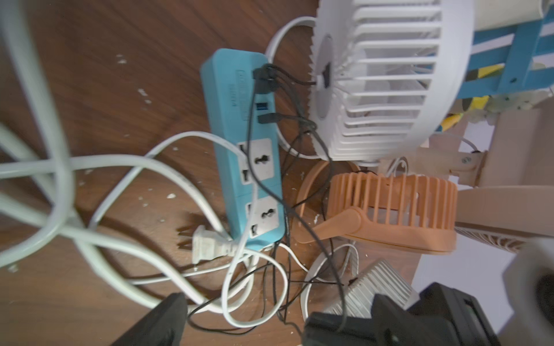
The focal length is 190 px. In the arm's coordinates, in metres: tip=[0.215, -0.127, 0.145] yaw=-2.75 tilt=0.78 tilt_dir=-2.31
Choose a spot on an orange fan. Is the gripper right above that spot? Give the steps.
Orange fan: at (389, 206)
Spot straight below the gripper: (191, 219)
Offset right in the image ≈ 0.130 m
Offset up in the image ≈ 0.013 m
Image right, in the arm's axes = (cos(yaw), sin(yaw)) = (cos(-2.75), sin(-2.75)) = (-0.924, -0.382)
Image up, in the arm's axes = (-sin(yaw), cos(yaw)) = (0.382, -0.924)
Move = offset right × image right + offset up × image up = 0.130 × (-0.924, -0.382) + 0.013 × (0.382, -0.924) = (-0.115, -0.062) m
Goal = tip + move = (0.215, -0.127) + (-0.115, -0.062) = (0.100, -0.189) m
Distance to move = √((-0.115)² + (-0.062)²) = 0.131 m
Lined up (within 0.02 m)? 0.131 ≥ 0.02, so no
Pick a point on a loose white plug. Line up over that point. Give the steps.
Loose white plug: at (207, 242)
Spot straight below the gripper: (191, 219)
Offset right in the image ≈ 0.003 m
Offset up in the image ≈ -0.013 m
Image right, in the arm's axes = (cos(yaw), sin(yaw)) = (cos(-2.75), sin(-2.75)) = (-0.924, -0.382)
Image up, in the arm's axes = (-sin(yaw), cos(yaw)) = (0.382, -0.924)
Move = offset right × image right + offset up × image up = 0.003 × (-0.924, -0.382) + (-0.013) × (0.382, -0.924) = (-0.008, 0.011) m
Goal = tip + move = (0.215, -0.127) + (-0.008, 0.011) = (0.207, -0.116) m
Distance to move = √((-0.008)² + 0.011²) = 0.014 m
Lined up before moving (within 0.02 m)? 0.014 < 0.02, so yes
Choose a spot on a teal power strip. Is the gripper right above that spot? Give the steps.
Teal power strip: at (239, 168)
Spot straight below the gripper: (191, 219)
Offset right in the image ≈ 0.032 m
Offset up in the image ≈ 0.046 m
Image right, in the arm's axes = (cos(yaw), sin(yaw)) = (cos(-2.75), sin(-2.75)) = (-0.924, -0.382)
Image up, in the arm's axes = (-sin(yaw), cos(yaw)) = (0.382, -0.924)
Move = offset right × image right + offset up × image up = 0.032 × (-0.924, -0.382) + 0.046 × (0.382, -0.924) = (-0.012, -0.055) m
Goal = tip + move = (0.215, -0.127) + (-0.012, -0.055) = (0.203, -0.182) m
Distance to move = √((-0.012)² + (-0.055)²) = 0.056 m
Lined up (within 0.02 m)? 0.056 ≥ 0.02, so no
